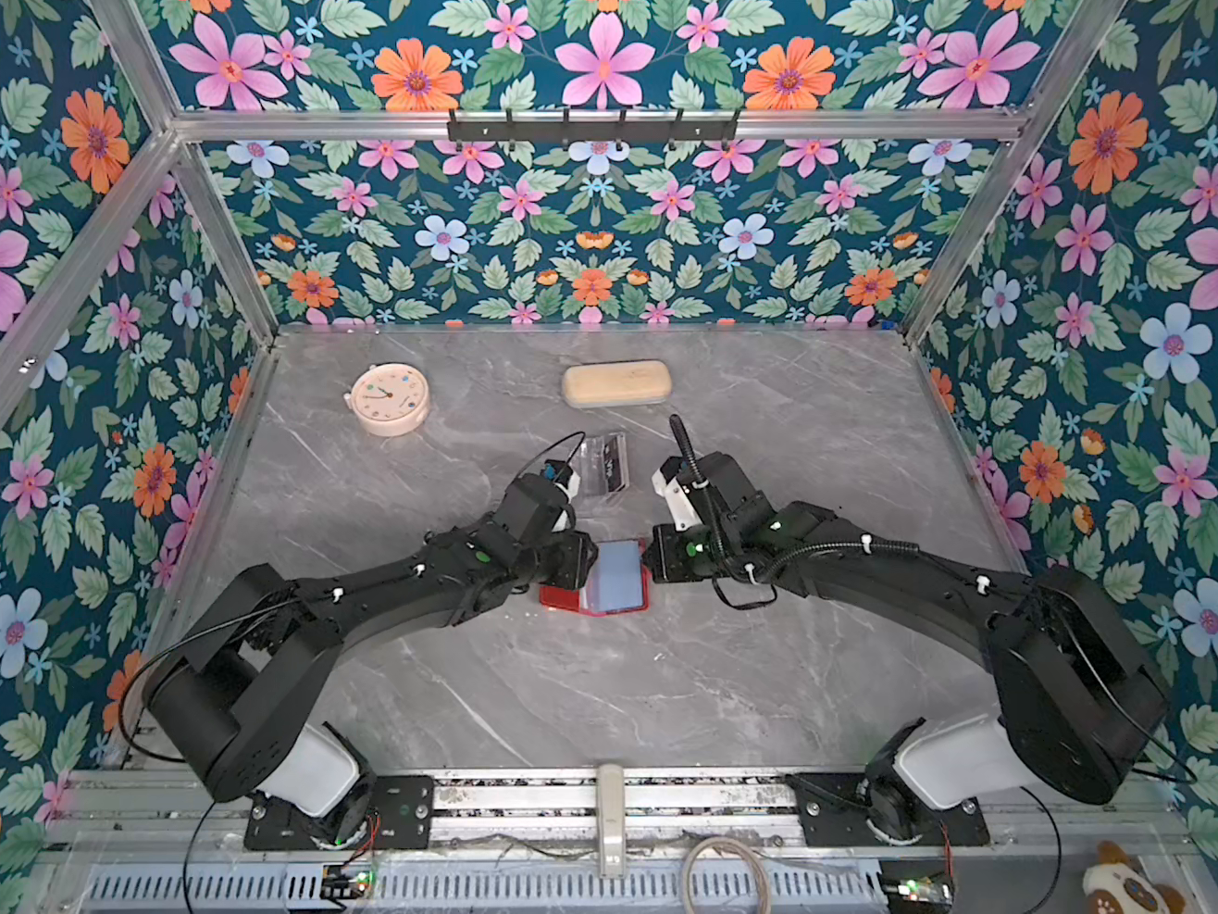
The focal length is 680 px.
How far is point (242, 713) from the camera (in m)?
0.440
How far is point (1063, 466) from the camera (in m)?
0.923
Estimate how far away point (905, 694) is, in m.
0.837
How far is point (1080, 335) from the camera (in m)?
0.886
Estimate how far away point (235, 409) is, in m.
1.187
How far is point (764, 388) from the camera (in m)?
1.148
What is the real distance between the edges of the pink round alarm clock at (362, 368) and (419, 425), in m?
0.149
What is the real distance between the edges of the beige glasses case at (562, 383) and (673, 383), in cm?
18.0
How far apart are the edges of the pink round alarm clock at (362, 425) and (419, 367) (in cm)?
13.3
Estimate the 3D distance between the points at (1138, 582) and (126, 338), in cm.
130.3
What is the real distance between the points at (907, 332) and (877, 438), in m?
0.276
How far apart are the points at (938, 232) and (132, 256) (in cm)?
120.8
